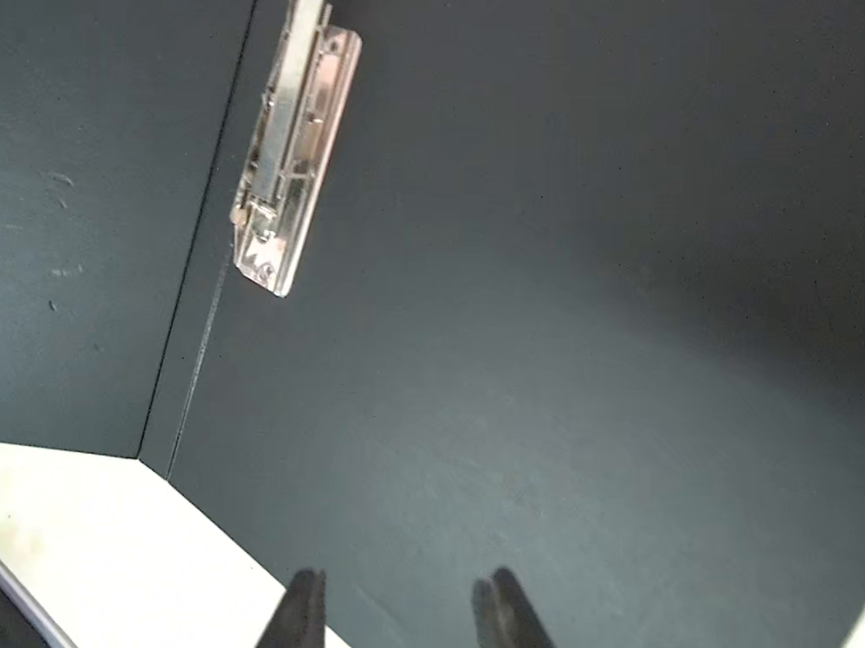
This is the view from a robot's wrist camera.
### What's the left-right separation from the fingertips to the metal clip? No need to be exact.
Left by 1 in.

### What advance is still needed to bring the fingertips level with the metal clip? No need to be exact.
About 6 in.

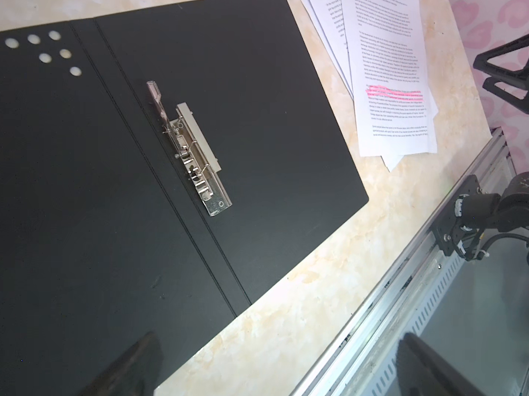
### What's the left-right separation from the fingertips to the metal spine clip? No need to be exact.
Left by 3 in.

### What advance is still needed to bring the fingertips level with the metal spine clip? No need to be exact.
About 7 in.

